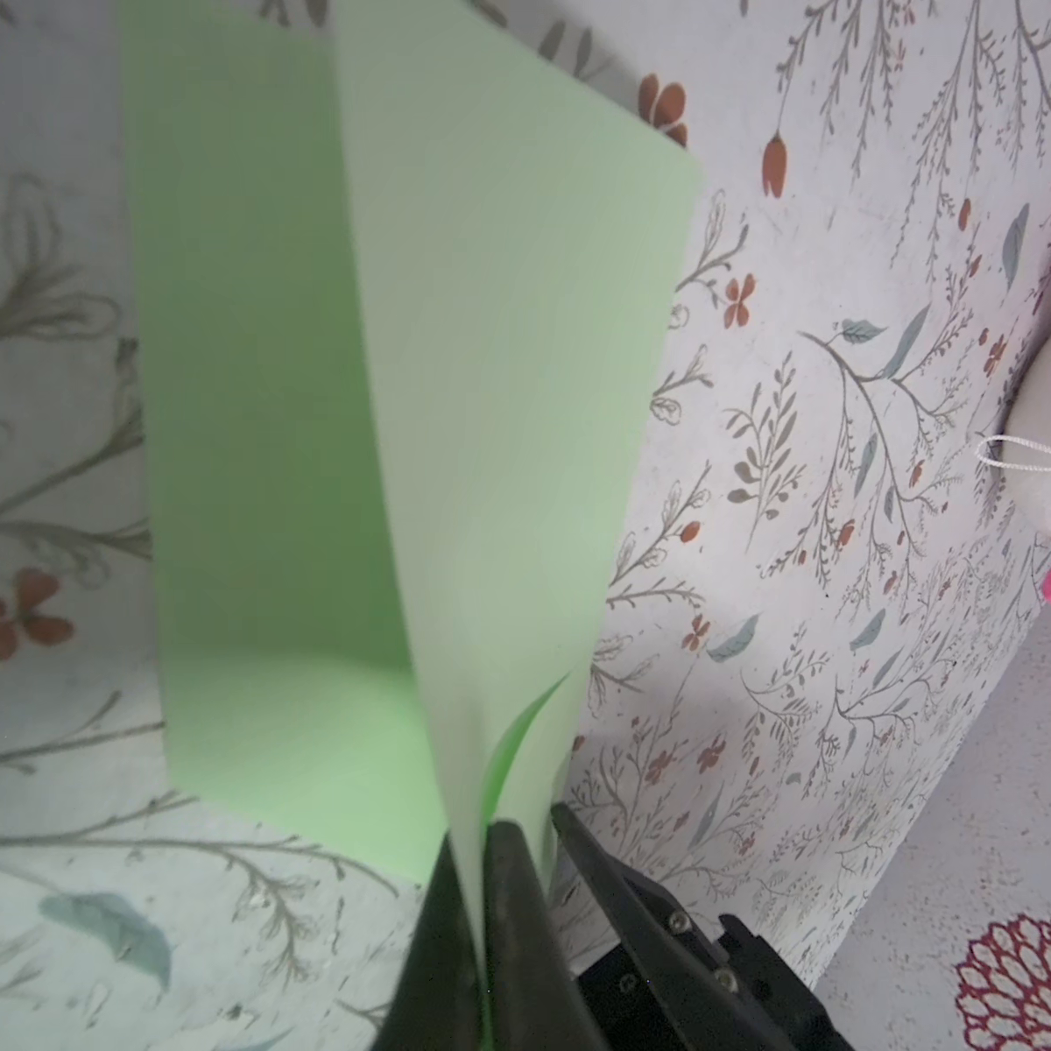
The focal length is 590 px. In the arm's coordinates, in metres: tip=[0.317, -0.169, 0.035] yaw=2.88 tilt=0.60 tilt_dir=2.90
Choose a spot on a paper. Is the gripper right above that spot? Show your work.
Paper: pixel (323, 571)
Going straight down, the gripper lands at: (393, 732)
Error right in the image ≈ -0.010 m
Error up in the image ≈ 0.039 m
Image right, in the arm's axes = (cos(yaw), sin(yaw)) = (cos(2.88), sin(2.88)) = (-0.966, 0.259)
Image up, in the arm's axes = (-sin(yaw), cos(yaw)) = (-0.259, -0.966)
Move = error right * image right + error up * image up = -0.010 * (-0.966, 0.259) + 0.039 * (-0.259, -0.966) = (0.000, -0.040) m
New position = tip + move = (0.317, -0.169) + (0.000, -0.040) = (0.317, -0.209) m
Length of the move = sqrt(0.000^2 + (-0.040)^2) = 0.040 m
Lined up (within 0.02 m)? 0.040 >= 0.02, so no
